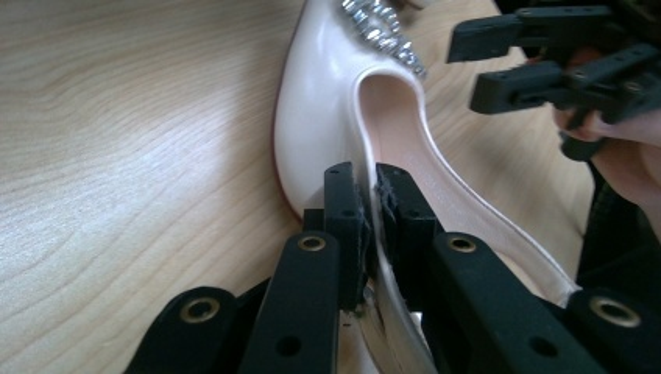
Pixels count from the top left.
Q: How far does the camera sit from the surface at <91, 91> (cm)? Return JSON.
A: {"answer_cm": 12}
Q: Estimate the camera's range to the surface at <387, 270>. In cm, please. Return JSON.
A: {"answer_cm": 8}
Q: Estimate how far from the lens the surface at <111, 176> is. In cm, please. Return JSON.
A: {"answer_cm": 12}
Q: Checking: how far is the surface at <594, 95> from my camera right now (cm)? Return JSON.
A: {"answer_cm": 16}
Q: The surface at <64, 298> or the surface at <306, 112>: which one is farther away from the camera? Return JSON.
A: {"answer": "surface at <306, 112>"}
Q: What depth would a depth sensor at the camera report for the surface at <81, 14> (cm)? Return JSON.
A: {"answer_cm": 13}
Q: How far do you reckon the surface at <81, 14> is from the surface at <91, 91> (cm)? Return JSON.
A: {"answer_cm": 3}
